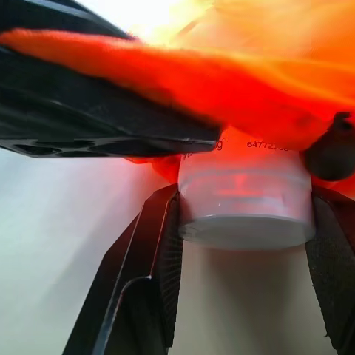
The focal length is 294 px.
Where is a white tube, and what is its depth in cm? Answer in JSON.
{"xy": [241, 203], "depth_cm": 7.1}
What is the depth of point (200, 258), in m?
0.096
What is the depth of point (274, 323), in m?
0.083
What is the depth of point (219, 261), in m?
0.095
